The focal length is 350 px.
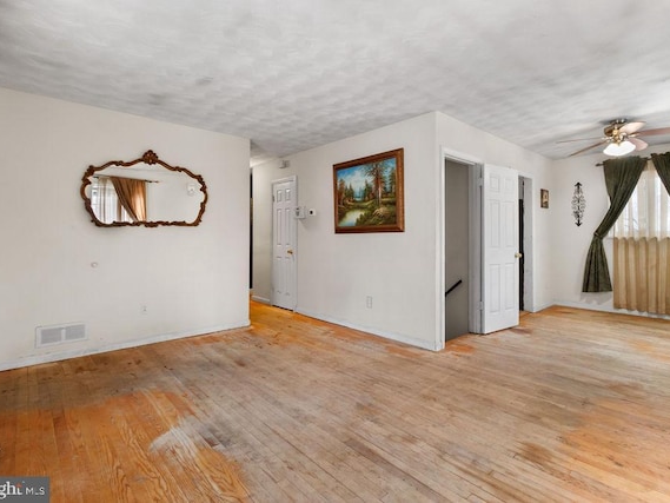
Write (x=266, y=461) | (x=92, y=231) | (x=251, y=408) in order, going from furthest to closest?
(x=92, y=231), (x=251, y=408), (x=266, y=461)

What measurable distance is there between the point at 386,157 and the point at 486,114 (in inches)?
46.5

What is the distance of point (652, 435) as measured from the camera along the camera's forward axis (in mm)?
2103

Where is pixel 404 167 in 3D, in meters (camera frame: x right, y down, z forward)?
(0.81, -0.97, 4.03)

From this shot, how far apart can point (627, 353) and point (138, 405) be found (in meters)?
4.65

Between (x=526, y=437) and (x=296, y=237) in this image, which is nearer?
(x=526, y=437)

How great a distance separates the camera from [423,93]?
3240 mm

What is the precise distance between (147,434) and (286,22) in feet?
8.90

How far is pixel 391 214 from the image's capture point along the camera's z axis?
417cm

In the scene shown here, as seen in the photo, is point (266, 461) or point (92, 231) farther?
point (92, 231)

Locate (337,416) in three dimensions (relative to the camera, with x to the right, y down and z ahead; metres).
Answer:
(0.02, 1.12, 2.37)

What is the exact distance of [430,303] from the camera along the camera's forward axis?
12.4 ft

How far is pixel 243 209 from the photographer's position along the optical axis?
4.79 m

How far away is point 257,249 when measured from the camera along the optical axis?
6661 mm

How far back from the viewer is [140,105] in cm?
363

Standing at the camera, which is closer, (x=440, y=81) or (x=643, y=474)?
(x=643, y=474)

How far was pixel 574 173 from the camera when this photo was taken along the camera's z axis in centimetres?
592

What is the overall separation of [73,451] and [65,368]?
65.9 inches

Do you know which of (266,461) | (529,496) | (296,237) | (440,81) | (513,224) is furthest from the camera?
(296,237)

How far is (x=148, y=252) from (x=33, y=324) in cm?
121

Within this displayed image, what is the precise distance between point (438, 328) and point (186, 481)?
108 inches

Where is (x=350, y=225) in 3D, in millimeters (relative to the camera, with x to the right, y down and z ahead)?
(213, -349, 4691)

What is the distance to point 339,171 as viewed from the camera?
15.9ft
